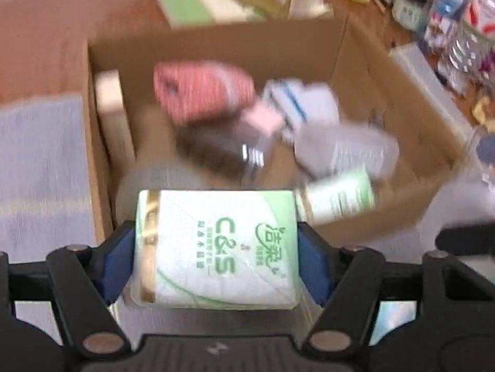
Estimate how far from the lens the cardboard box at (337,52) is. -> roughly 43.2 cm
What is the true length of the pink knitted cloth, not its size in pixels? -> roughly 9.3 cm
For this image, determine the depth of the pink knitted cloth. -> roughly 33.4 cm
